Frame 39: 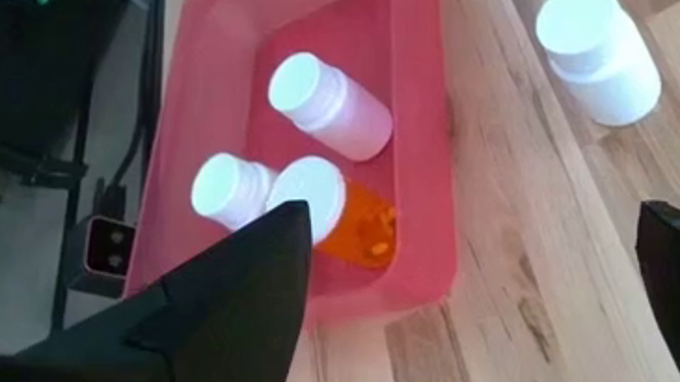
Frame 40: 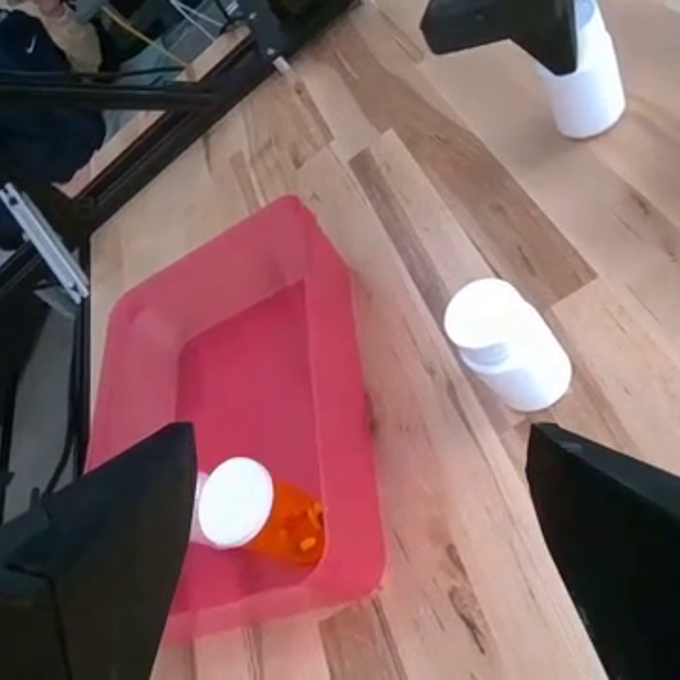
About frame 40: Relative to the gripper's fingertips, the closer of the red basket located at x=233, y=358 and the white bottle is the white bottle.
